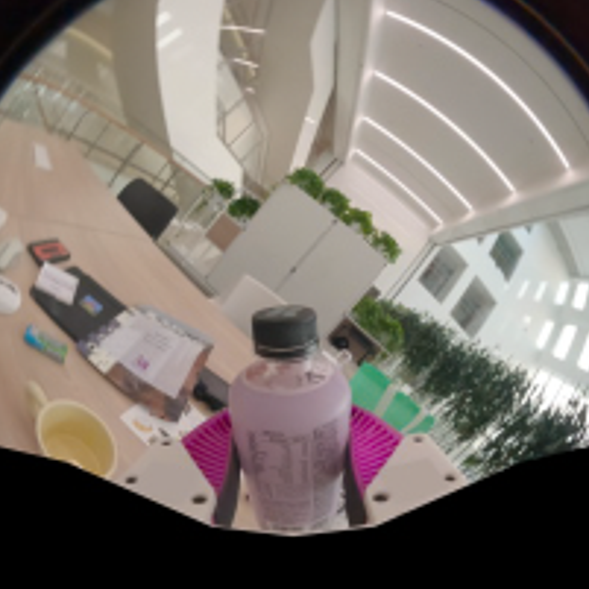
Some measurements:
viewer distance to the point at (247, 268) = 291.1 cm
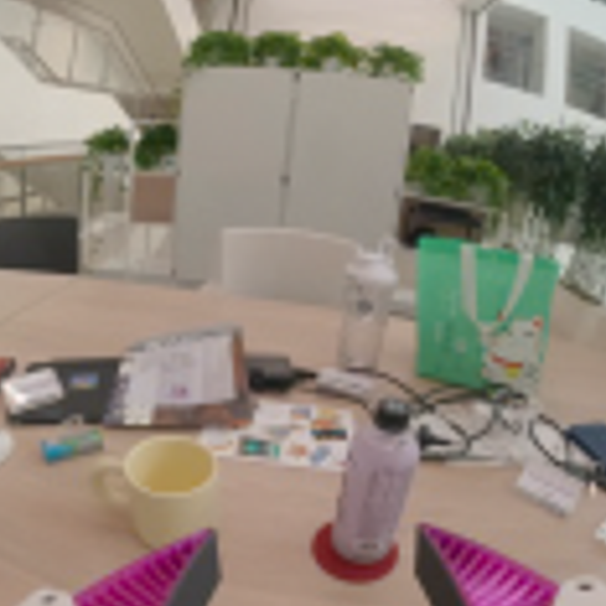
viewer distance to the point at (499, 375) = 75.5 cm
